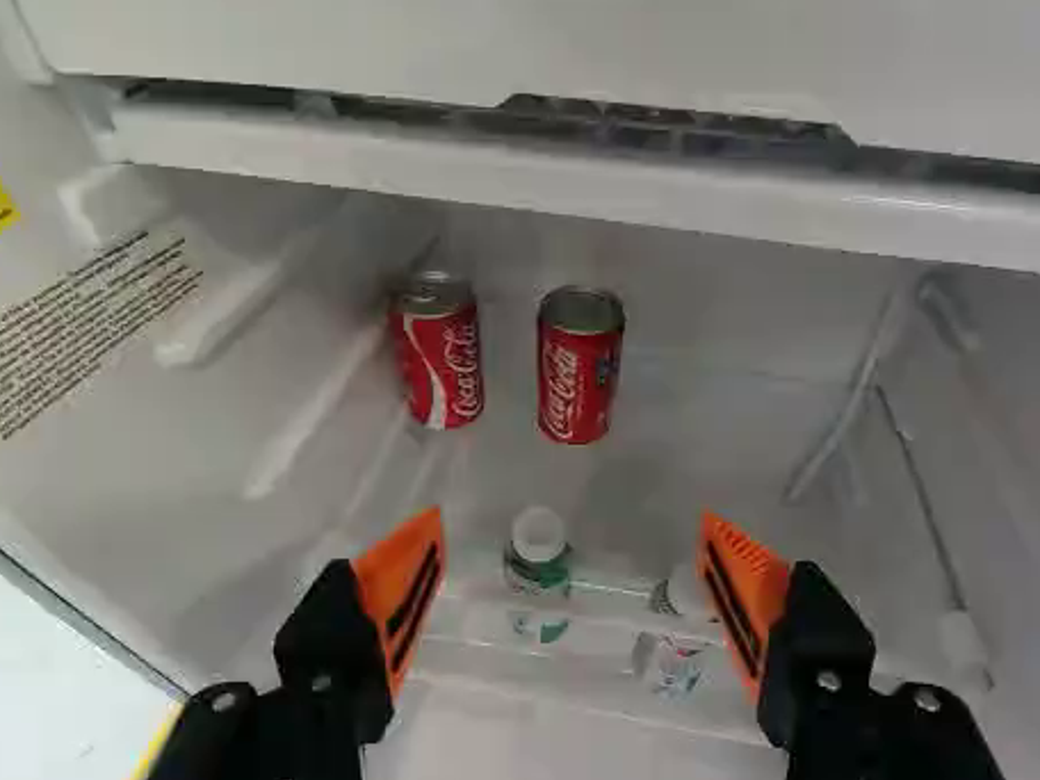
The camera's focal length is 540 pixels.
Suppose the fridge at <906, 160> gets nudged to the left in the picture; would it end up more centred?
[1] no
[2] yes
2
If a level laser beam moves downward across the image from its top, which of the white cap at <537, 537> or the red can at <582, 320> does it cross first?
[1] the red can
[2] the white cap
1
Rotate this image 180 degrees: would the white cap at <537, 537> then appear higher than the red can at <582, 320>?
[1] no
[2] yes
2
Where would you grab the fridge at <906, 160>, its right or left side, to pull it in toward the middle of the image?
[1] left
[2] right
1
